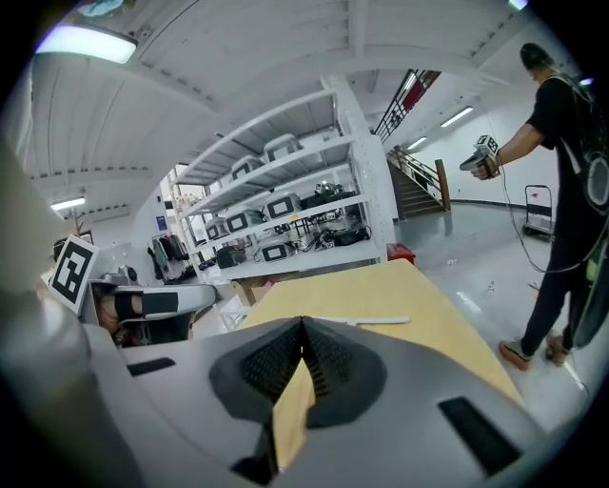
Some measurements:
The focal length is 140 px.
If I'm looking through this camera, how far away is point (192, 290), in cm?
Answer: 13.0 cm
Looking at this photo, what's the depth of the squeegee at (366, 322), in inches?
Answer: 10.9 in
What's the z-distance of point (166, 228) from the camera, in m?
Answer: 4.069 m
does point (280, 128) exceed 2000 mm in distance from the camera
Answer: no
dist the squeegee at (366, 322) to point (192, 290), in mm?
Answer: 320 mm
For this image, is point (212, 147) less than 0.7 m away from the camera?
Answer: no
